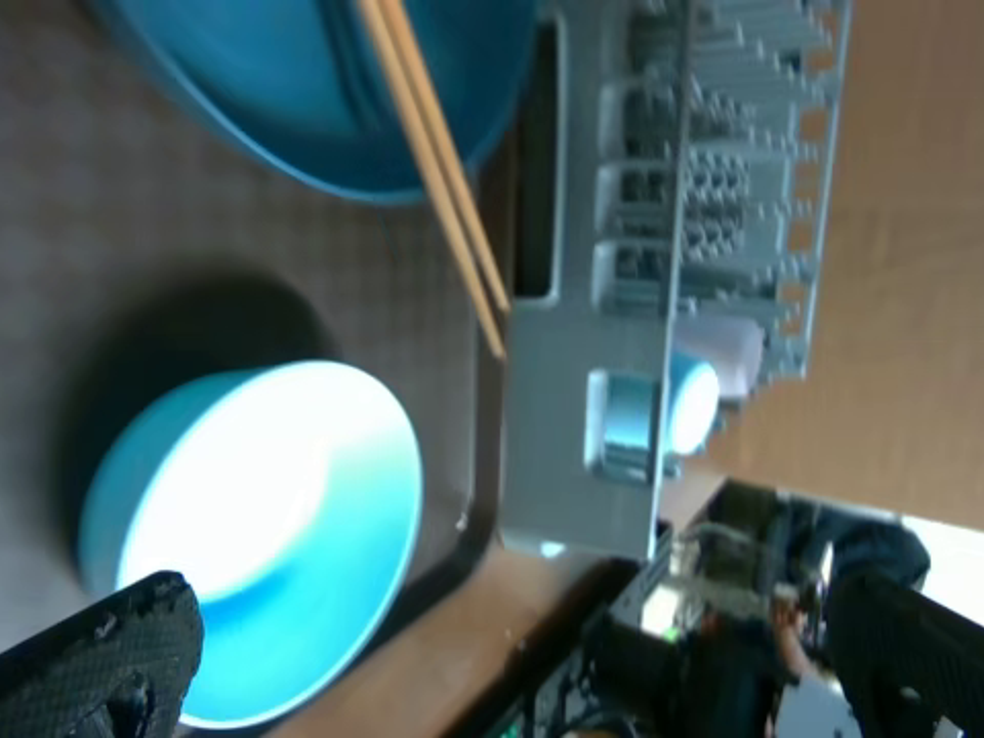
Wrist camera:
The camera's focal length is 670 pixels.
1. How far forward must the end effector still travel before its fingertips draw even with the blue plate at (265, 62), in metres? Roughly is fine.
0.18
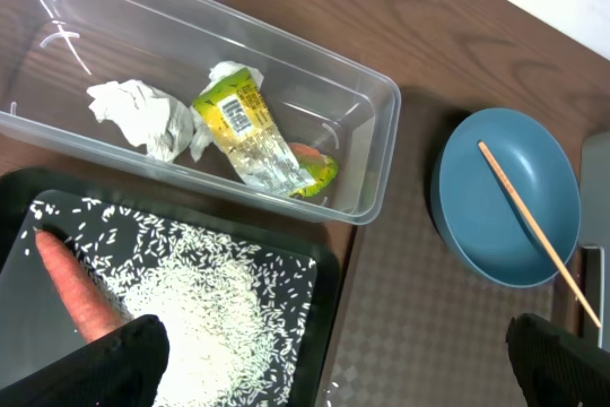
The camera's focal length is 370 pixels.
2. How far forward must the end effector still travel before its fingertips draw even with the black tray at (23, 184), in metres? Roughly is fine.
0.20
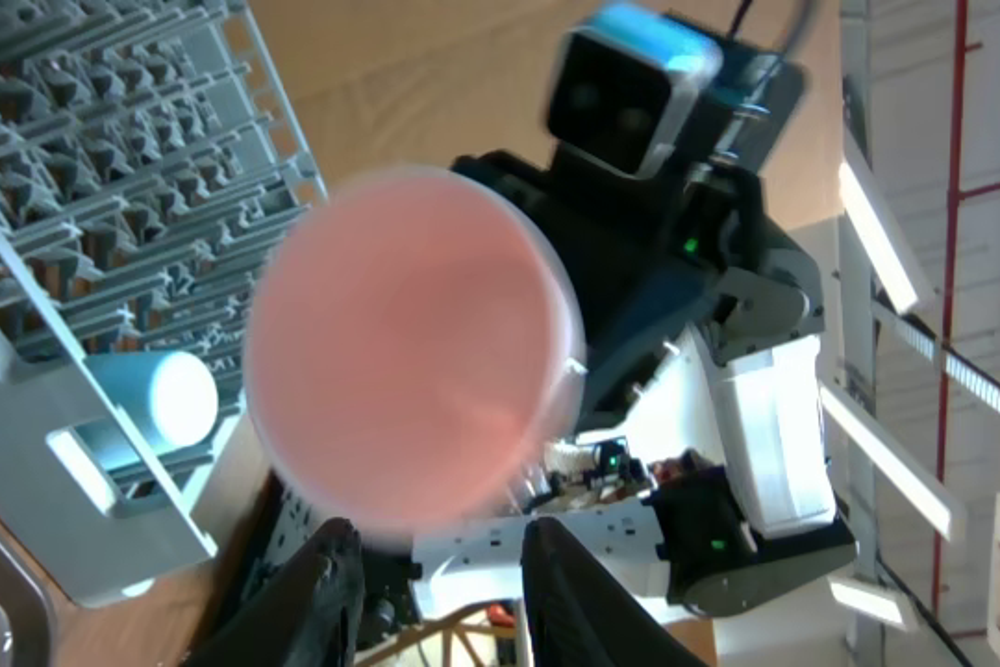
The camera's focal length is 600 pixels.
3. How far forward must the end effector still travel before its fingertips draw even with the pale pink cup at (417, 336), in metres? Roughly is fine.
0.03
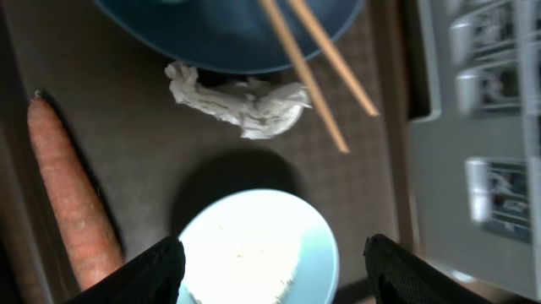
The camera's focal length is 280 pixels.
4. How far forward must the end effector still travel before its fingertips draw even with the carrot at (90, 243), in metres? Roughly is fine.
0.05
